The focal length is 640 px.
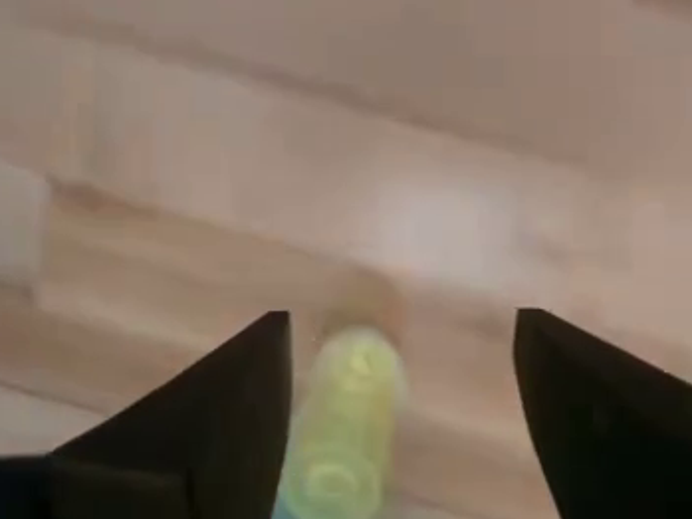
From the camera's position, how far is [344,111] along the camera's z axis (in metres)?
0.175

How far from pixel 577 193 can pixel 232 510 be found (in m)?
0.135

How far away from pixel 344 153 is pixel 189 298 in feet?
0.221

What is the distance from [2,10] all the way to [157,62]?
0.047m

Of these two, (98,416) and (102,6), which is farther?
(98,416)

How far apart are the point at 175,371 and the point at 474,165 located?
0.379 ft

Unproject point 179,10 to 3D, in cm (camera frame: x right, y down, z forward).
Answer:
(-4.5, -6.8, 17.2)

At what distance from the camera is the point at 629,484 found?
2.84 inches

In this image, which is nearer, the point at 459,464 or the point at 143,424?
the point at 143,424

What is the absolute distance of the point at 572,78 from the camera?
16.4 centimetres

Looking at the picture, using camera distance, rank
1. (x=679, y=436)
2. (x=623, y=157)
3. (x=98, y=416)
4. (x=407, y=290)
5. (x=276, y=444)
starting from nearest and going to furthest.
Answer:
1. (x=679, y=436)
2. (x=276, y=444)
3. (x=623, y=157)
4. (x=407, y=290)
5. (x=98, y=416)

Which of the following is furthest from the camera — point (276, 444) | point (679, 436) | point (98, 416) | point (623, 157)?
point (98, 416)

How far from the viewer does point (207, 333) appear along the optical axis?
0.671 ft

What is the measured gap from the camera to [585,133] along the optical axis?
0.169 metres

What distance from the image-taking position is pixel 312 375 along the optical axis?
0.194 metres

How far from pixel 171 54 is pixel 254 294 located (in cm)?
7.4

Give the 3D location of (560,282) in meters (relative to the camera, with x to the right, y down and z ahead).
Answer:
(0.061, 0.006, 0.184)

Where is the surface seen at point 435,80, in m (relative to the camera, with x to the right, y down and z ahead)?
(0.024, -0.048, 0.169)

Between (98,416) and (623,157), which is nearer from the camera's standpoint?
(623,157)

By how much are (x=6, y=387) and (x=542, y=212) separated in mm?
185

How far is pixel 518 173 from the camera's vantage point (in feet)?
0.573

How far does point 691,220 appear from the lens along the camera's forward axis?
0.173m

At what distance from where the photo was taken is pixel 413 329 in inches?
7.66
